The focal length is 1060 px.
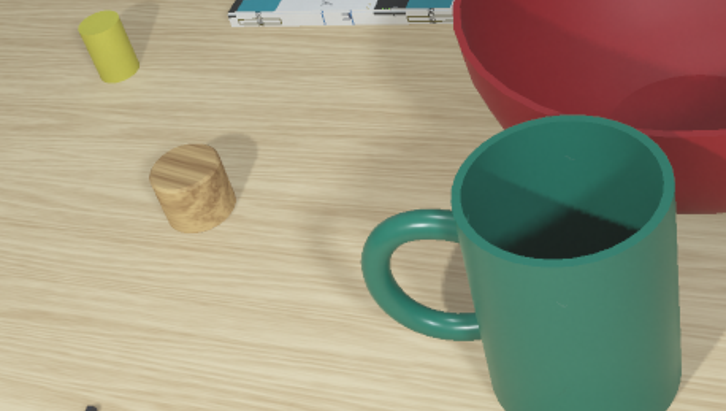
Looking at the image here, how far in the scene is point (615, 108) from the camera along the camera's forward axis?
18.20 inches

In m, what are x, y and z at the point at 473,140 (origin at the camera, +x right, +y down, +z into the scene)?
(0.049, -0.029, 0.474)

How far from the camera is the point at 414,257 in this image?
43.0 centimetres

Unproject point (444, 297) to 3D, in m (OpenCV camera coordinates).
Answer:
(0.032, 0.035, 0.411)

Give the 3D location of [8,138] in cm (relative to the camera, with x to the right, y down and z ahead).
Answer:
(-18.9, -3.5, 55.7)

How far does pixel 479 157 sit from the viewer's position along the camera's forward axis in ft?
1.099

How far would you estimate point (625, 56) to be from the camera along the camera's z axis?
1.564ft

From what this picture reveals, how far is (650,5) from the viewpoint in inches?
18.82

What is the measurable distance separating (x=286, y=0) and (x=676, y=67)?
0.217m

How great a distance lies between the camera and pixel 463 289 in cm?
41.2

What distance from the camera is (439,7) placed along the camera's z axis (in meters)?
0.541

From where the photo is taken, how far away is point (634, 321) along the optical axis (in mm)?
314

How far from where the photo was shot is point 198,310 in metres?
0.435
